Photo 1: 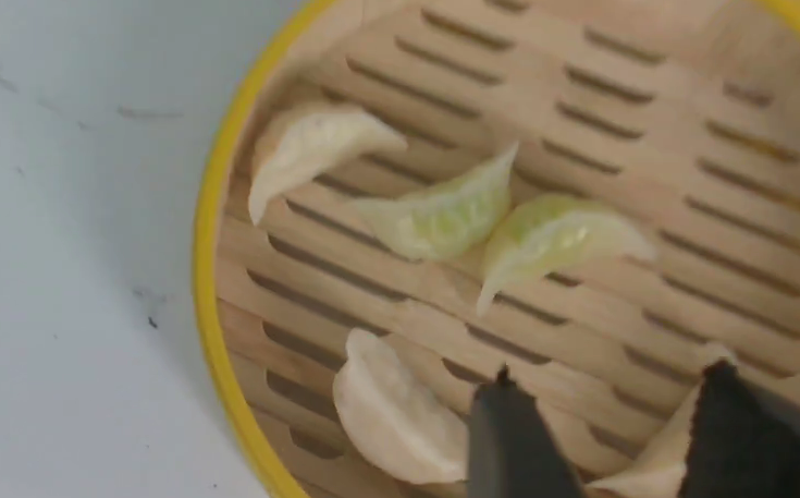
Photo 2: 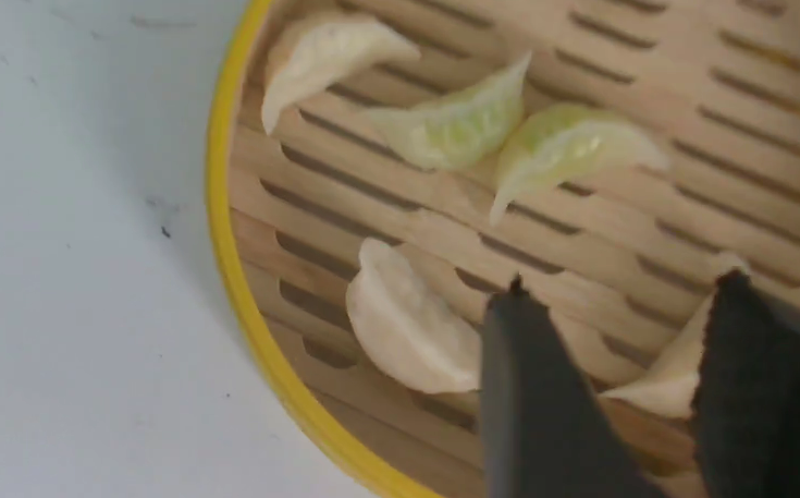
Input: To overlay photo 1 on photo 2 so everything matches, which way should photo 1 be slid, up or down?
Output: up
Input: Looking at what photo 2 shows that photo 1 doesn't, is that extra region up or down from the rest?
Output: down
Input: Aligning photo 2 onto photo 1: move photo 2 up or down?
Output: down
